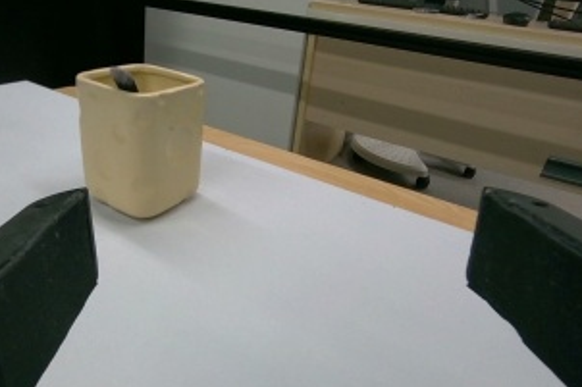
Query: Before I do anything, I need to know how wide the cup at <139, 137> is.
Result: About 0.097 metres
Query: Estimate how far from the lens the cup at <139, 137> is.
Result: About 0.306 metres
